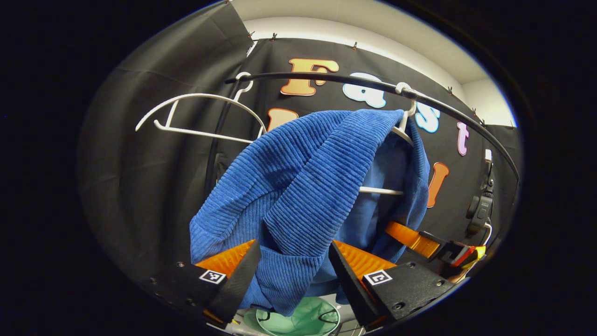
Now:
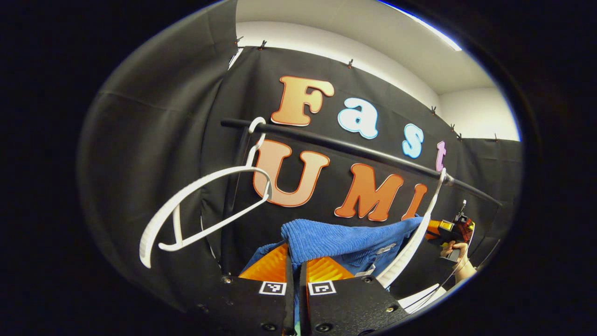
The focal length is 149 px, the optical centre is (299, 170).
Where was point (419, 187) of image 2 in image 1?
[438, 166]
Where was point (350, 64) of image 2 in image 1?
[354, 46]
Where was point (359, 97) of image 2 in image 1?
[365, 72]
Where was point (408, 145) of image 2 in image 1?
[422, 118]
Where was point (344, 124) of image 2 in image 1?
[349, 94]
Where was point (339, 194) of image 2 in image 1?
hidden
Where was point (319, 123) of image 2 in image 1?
[324, 93]
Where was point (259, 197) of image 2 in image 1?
hidden
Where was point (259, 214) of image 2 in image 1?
hidden
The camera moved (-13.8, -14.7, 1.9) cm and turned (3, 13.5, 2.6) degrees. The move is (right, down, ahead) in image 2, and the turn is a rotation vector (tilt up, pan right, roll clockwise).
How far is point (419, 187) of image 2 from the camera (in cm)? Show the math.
In image 1: (438, 166)
Lens distortion: too large to triangulate
Estimated depth ~ 72.9 cm
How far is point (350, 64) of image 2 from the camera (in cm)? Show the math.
In image 1: (354, 46)
Lens distortion: too large to triangulate
Estimated depth ~ 64.0 cm
